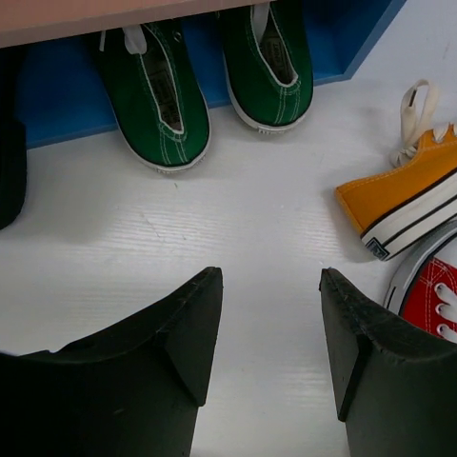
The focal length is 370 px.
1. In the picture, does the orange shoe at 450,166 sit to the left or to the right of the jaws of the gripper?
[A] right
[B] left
[A] right
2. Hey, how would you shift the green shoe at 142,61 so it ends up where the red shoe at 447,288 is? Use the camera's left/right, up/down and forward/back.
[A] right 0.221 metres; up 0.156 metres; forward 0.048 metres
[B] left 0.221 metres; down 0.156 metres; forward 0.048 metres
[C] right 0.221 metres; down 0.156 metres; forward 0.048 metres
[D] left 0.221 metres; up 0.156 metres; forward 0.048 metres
[C] right 0.221 metres; down 0.156 metres; forward 0.048 metres
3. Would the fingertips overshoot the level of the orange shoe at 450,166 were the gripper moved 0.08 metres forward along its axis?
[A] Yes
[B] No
[B] No
